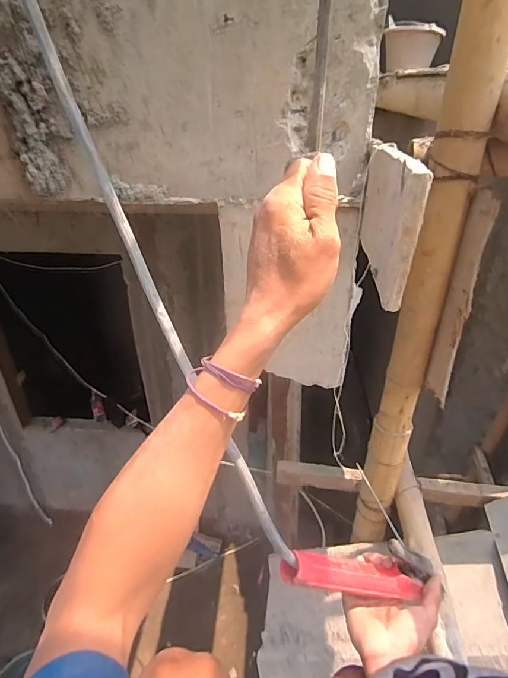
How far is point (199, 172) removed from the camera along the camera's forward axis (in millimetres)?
460

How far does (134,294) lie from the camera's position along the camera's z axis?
2.64m

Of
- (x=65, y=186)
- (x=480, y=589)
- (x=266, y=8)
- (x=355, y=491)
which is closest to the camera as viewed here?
(x=266, y=8)

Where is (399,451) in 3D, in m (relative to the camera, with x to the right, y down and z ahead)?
(0.357, 0.276, 1.010)

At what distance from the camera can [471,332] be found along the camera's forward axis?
2.27 metres

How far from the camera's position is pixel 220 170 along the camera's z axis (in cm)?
45.6

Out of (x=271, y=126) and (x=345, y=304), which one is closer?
(x=271, y=126)

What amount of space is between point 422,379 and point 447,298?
209 millimetres

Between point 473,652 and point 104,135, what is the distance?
1202 mm

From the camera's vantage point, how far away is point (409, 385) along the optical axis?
91.7cm

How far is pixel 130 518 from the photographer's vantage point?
0.898ft

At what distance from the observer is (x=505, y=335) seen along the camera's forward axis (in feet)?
6.74

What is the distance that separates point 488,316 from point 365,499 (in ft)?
4.66

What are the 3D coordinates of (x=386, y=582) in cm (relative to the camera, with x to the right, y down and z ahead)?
(15.5, 28.4, 48.0)

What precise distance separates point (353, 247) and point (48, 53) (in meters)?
0.34

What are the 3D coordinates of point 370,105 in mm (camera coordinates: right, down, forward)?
(117, -235, 414)

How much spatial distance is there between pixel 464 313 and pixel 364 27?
543 millimetres

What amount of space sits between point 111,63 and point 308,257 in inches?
12.29

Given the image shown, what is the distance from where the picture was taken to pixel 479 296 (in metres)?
2.14

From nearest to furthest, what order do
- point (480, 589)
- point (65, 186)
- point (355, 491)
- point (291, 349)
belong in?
point (65, 186)
point (291, 349)
point (480, 589)
point (355, 491)

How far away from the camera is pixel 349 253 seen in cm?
48.8

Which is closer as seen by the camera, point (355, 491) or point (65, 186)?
point (65, 186)
